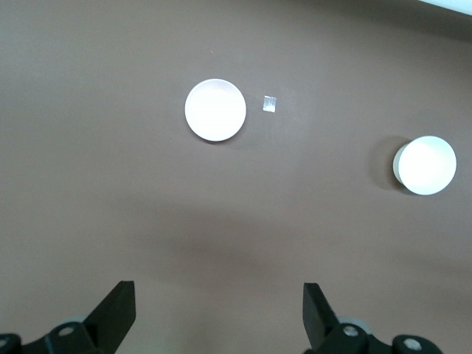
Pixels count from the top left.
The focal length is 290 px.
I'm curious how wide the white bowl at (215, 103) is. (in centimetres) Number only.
12.4
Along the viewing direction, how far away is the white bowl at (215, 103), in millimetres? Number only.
601
